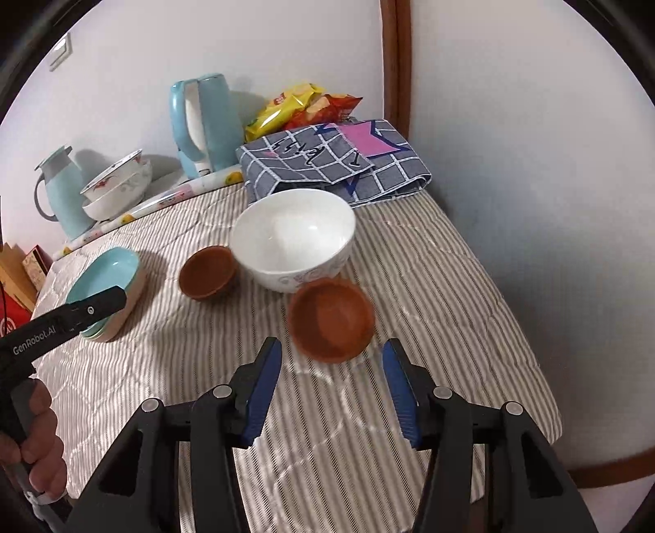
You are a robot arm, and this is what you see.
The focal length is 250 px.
Input: Give a pixel on a white bowl, and its distance along the optical axis in cm. If something is missing from the image, reply NOT_FOUND.
Output: (293,238), 27.5 cm
Input: Please report the distance between the lens and pixel (339,129).
Output: ~35.6 cm.
